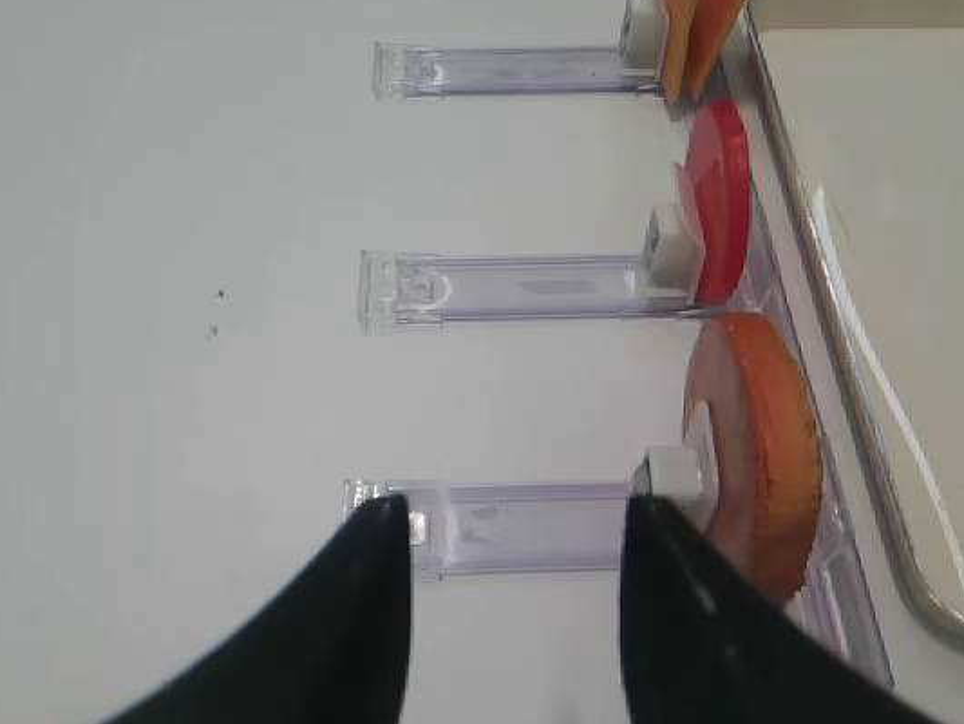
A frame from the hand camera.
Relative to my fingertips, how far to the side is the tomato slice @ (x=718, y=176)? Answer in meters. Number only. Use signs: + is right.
0.081
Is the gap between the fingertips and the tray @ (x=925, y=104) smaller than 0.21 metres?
No
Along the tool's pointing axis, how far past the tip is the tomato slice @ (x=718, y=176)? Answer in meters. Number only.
0.234
